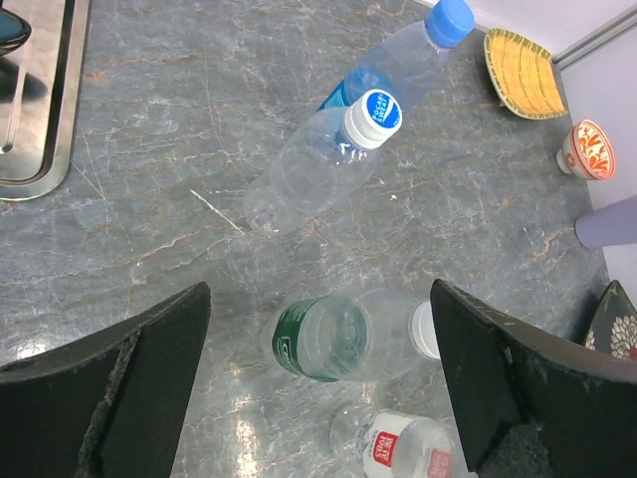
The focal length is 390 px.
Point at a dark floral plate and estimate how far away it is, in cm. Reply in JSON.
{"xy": [611, 336], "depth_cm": 66.3}
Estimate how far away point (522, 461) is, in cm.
8.3
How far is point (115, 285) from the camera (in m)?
0.332
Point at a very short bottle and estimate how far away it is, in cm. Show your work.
Pixel: (328, 158)
Endpoints: (294, 133), (351, 191)
Apparent span = sqrt((351 - 294)**2 + (191 - 133)**2) = 81 px
True span ~ 6.0 cm
Depth = focal length * true span / apparent span = 390 * 6.0 / 81 = 28.9 cm
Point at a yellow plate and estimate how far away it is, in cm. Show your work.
Pixel: (519, 64)
Endpoints: (509, 31), (536, 118)
Apparent span = sqrt((536 - 509)**2 + (118 - 31)**2) = 91 px
True span ~ 16.7 cm
Depth = focal length * true span / apparent span = 390 * 16.7 / 91 = 71.6 cm
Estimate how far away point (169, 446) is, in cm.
11.0
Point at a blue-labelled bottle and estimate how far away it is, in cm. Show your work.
Pixel: (403, 65)
Endpoints: (378, 44), (428, 87)
Apparent span = sqrt((428 - 378)**2 + (87 - 44)**2) = 66 px
True span ~ 5.5 cm
Depth = focal length * true span / apparent span = 390 * 5.5 / 66 = 32.5 cm
